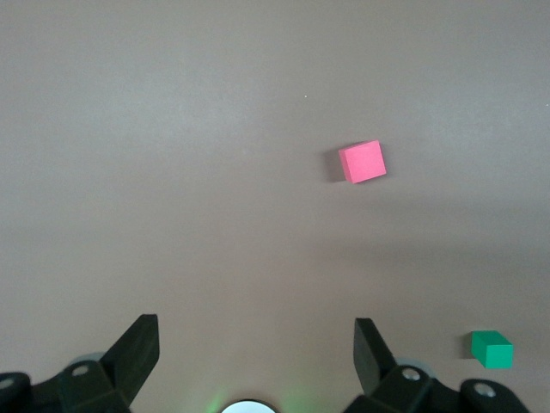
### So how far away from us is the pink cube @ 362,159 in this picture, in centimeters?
56.5 centimeters from the camera.

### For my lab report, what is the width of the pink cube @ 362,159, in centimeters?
About 6.6 centimeters, judging by the image.

